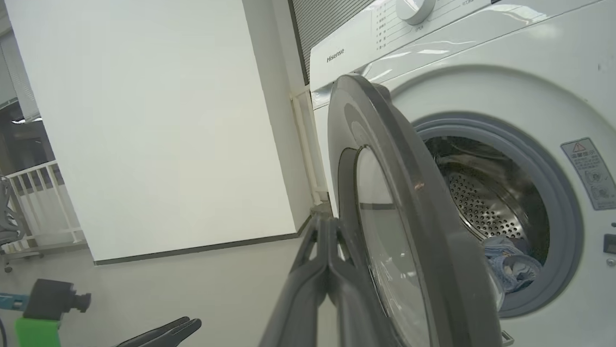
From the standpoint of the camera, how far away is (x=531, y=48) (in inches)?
9.71

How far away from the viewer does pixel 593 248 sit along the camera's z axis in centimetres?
24.6

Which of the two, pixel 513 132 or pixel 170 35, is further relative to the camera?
pixel 170 35

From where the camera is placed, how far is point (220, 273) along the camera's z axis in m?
1.331

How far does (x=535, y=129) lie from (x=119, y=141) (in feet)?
6.613

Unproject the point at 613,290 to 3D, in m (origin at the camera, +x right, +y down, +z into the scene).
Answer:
(0.309, 0.118, 0.236)

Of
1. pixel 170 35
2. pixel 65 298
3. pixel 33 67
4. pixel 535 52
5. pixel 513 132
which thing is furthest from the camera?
pixel 33 67

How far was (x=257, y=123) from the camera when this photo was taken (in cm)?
146.3

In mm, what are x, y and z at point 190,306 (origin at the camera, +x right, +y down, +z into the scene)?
(-480, 543, 1075)

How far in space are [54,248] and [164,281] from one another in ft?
5.745

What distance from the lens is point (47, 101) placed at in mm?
1774

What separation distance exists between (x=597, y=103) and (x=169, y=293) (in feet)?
4.860

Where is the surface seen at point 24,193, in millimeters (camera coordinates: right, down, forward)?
(-2430, 170, 2245)

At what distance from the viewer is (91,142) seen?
1754mm

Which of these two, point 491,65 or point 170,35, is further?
point 170,35

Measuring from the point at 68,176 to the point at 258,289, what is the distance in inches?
69.16

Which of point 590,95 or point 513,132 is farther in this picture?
point 513,132

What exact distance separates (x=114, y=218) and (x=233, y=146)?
1086 mm

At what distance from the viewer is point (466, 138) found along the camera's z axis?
31.9 centimetres

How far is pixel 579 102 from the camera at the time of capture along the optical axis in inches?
8.96

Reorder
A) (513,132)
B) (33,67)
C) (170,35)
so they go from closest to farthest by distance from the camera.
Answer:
(513,132) → (170,35) → (33,67)

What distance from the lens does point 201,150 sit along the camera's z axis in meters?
1.568

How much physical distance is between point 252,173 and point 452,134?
4.286ft
